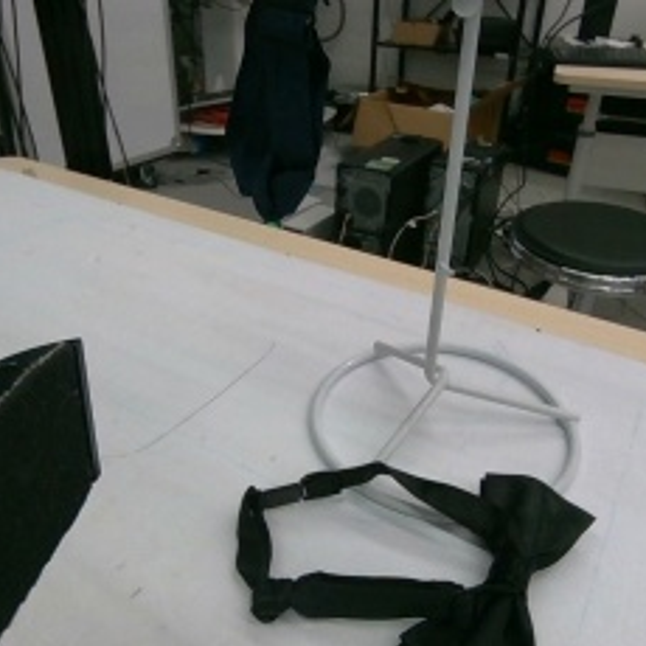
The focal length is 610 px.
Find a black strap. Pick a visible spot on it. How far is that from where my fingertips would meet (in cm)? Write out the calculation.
Where the fingertips would meet: at (366, 371), depth ≈ 11.2 cm
Black strap: at (473, 638), depth ≈ 20.8 cm
Ahead = object depth - fingertip depth = 20.8 - 11.2 = 9.6 cm
Right of the fingertips ≈ 4.4 cm
Down from the fingertips ≈ 9.7 cm
Distance = √(ahead² + right² + down²) = √(9.6² + 4.4² + 9.7²) = 14.3 cm
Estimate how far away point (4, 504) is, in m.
0.067
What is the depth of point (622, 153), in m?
1.643
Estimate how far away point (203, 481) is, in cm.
28.2
